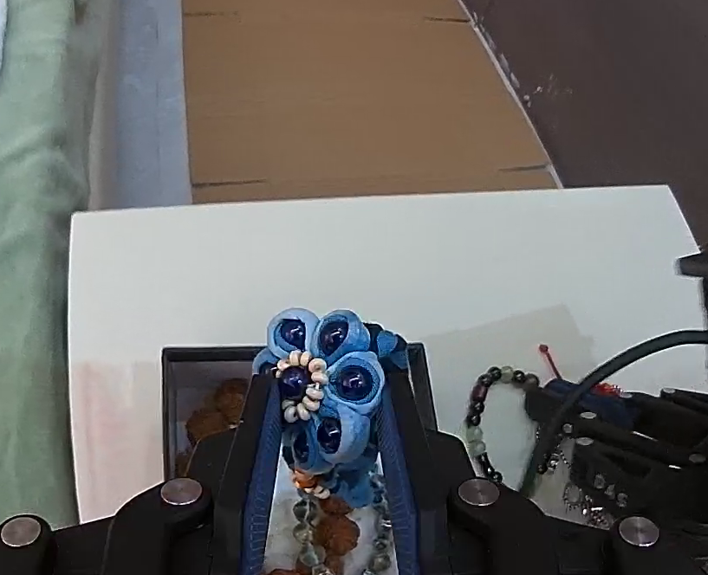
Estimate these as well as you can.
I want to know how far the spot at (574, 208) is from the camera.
13.7 inches.

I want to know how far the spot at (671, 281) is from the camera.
13.5 inches.

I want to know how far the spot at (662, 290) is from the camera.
13.3 inches.

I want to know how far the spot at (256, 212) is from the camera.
11.3 inches.

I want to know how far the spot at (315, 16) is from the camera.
40.9 inches.

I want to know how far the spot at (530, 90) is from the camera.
40.4 inches.

